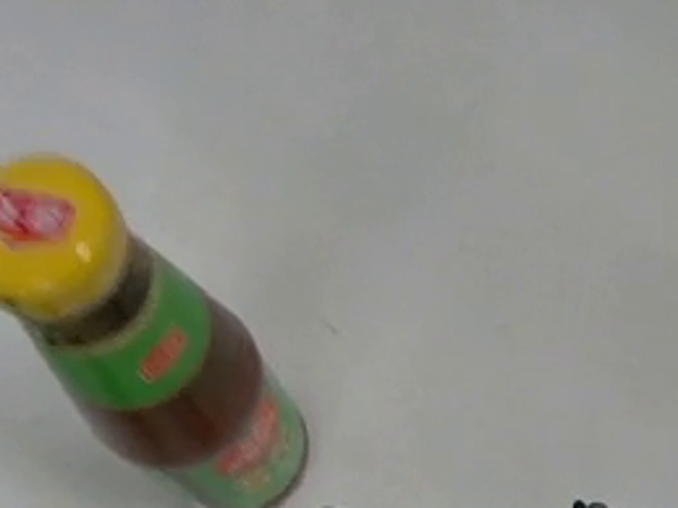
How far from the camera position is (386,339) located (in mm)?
402

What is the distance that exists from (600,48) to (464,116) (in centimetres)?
6.7

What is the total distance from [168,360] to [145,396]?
0.042 feet

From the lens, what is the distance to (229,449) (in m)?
0.31

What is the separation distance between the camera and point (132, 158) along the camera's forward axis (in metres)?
0.45

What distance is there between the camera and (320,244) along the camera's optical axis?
16.68 inches

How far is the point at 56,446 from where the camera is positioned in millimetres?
402

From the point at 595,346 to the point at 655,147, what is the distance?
0.09 meters

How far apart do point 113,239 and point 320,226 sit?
20.8cm

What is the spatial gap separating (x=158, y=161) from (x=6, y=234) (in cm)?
23.2

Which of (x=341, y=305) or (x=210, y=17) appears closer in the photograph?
(x=341, y=305)

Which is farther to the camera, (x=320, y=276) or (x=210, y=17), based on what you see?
(x=210, y=17)

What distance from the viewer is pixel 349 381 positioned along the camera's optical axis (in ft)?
1.30

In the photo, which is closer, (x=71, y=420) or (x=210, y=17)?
(x=71, y=420)

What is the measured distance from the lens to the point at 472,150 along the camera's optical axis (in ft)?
1.42

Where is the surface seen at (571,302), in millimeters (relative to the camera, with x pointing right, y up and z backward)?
(91, -19, -399)

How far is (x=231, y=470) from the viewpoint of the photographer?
322mm

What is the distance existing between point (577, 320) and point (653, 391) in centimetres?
4.0

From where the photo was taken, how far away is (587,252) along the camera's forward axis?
1.335 feet

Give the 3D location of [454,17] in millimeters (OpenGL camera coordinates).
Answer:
(51, 102, -463)

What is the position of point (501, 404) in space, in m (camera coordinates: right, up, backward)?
(0.061, -0.057, -0.384)
